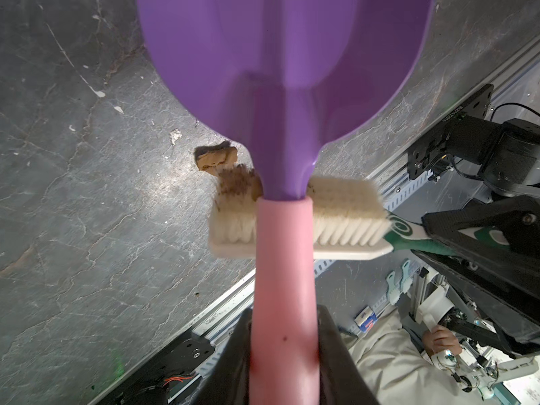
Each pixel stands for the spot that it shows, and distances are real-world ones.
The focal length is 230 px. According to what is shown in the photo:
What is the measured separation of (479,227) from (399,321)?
0.98 m

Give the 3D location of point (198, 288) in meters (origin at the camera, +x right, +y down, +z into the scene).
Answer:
(-0.085, 0.096, 0.283)

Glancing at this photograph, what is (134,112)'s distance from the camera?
0.17 m

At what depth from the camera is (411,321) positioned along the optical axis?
2.986 ft

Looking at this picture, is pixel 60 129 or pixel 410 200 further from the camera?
pixel 410 200

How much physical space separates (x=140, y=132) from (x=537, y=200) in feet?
0.89

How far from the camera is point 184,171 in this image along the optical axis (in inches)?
8.00

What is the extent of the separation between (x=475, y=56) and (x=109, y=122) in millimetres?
472

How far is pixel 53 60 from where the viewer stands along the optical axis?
137 millimetres

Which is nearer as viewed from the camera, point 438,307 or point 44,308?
point 44,308

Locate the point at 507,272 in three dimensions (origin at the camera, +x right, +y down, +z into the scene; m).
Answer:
(0.123, 0.034, 0.111)

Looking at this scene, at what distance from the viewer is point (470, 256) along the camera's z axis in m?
0.12

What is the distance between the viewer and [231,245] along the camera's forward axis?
93mm

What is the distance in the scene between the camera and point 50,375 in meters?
0.25

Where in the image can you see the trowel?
(284, 77)

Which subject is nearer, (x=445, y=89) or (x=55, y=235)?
(x=55, y=235)

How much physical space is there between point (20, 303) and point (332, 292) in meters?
0.44

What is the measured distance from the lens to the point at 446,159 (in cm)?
40.4
